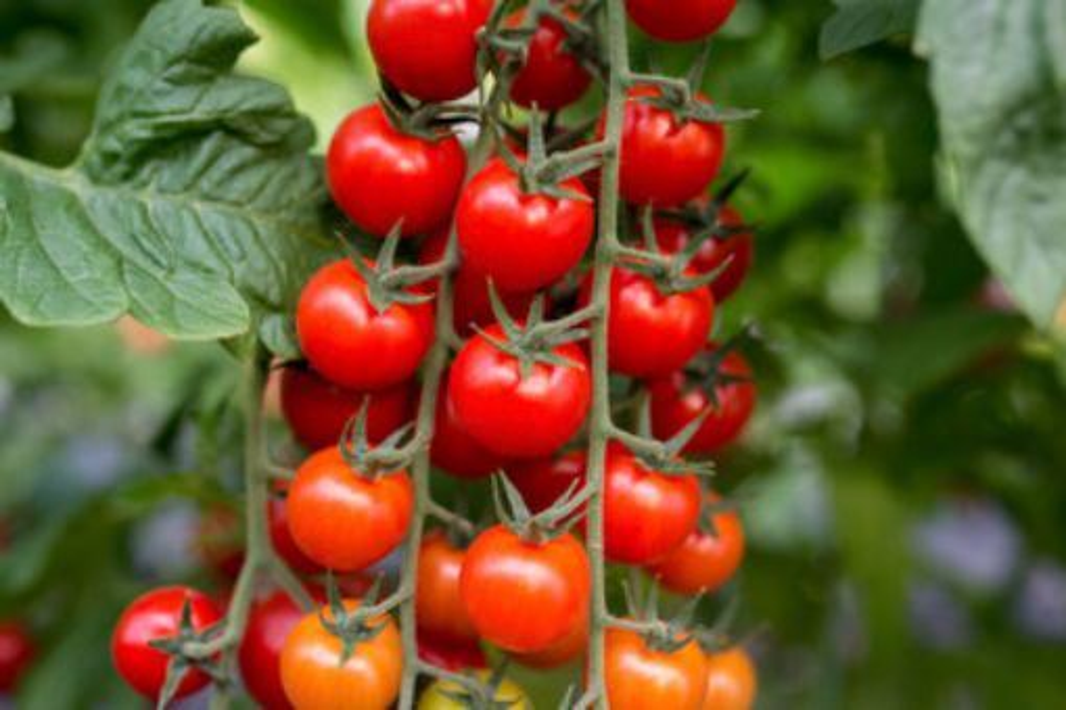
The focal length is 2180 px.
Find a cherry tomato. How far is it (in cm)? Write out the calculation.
Pixel: (519, 397)
Opposite edges: (448, 381), (586, 412)
Apparent span = sqrt((586 - 448)**2 + (412 - 381)**2) = 141 px
True span ~ 2.9 cm
Distance from the camera = focal length * true span / apparent span = 2180 * 2.9 / 141 = 44.8 cm
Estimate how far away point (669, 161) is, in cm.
46.4
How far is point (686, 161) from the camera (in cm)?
46.5
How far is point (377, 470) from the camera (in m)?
0.456
